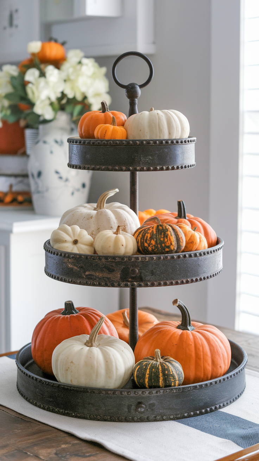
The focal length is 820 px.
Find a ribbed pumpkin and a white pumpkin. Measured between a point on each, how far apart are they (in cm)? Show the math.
Ribbed pumpkin: pixel (188, 347), depth ≈ 121.8 cm
White pumpkin: pixel (93, 360), depth ≈ 117.7 cm
Gap in the image plane ≈ 14.1 cm
Depth gap = 121.8 - 117.7 = 4.1 cm
Total distance = √(gap in the image plane² + depth gap²) = √(14.1² + 4.1²) = 14.7 cm
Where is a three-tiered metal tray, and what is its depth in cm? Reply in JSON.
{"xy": [132, 279], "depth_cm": 117.2}
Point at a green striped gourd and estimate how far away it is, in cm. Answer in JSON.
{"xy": [158, 372], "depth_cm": 117.7}
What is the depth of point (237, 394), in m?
1.251
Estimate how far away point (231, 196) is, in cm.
202.0
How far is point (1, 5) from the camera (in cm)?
262.3
